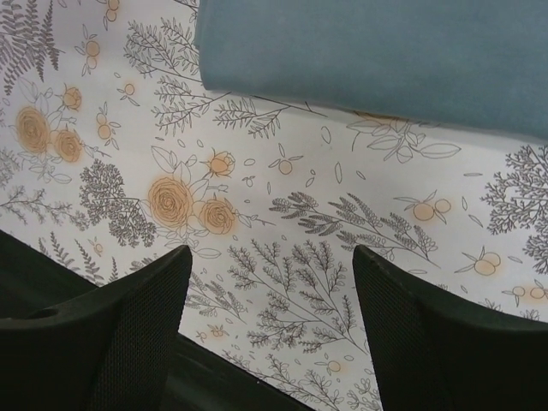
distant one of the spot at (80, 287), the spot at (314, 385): The spot at (80, 287).
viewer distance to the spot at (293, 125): 0.213 meters.
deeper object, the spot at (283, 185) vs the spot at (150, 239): The spot at (150, 239).
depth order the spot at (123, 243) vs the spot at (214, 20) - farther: The spot at (123, 243).
